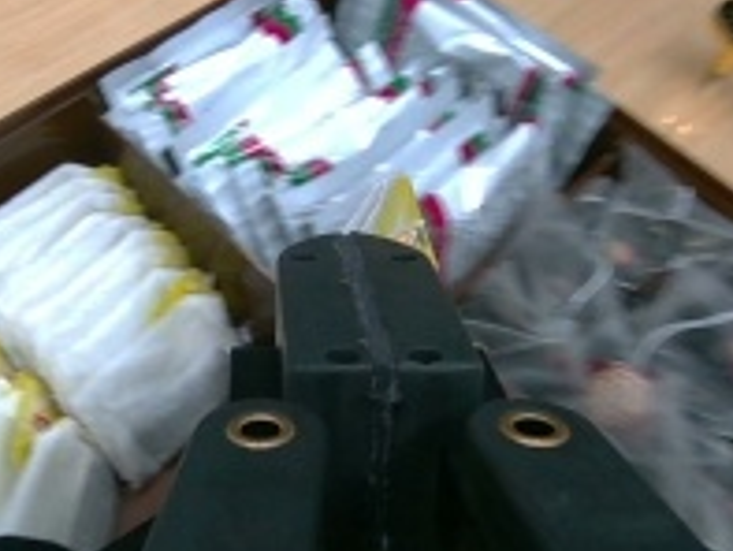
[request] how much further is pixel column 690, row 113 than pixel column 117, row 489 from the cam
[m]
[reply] 0.151 m
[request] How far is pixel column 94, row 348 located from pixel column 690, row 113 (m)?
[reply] 0.281 m
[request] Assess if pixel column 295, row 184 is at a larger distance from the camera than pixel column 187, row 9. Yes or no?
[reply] no
